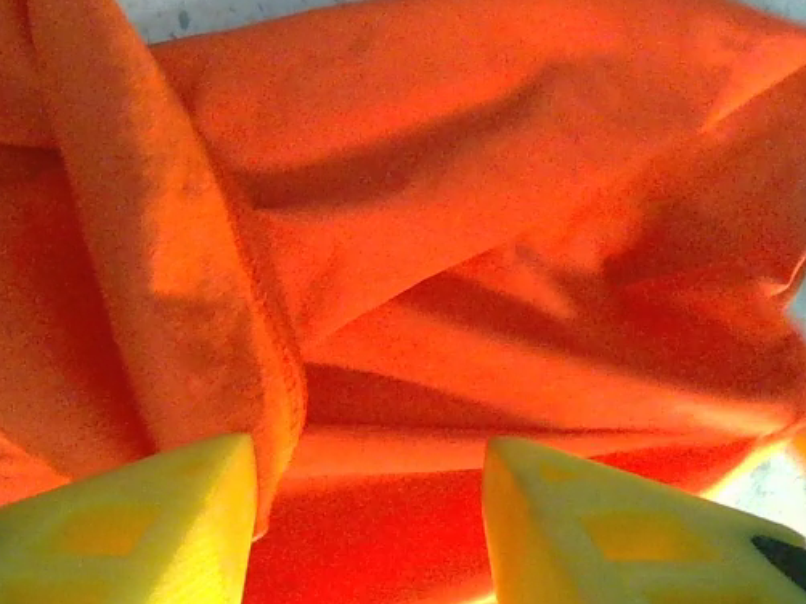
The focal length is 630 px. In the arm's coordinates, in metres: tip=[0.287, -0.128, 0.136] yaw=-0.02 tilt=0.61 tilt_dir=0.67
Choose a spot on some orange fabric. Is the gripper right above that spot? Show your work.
Orange fabric: at (511, 199)
Spot straight below the gripper: (244, 361)
Error right in the image ≈ 0.103 m
Error up in the image ≈ 0.036 m
Image right, in the arm's axes = (cos(yaw), sin(yaw)) = (cos(-0.02), sin(-0.02)) = (1.000, -0.020)
Image up, in the arm's axes = (-sin(yaw), cos(yaw)) = (0.020, 1.000)
Move = error right × image right + error up × image up = 0.103 × (1.000, -0.020) + 0.036 × (0.020, 1.000) = (0.104, 0.034) m
New position = tip + move = (0.287, -0.128) + (0.104, 0.034) = (0.391, -0.094) m
Distance to move = √(0.104² + 0.034²) = 0.109 m
Lined up (within 0.02 m)? 0.109 ≥ 0.02, so no
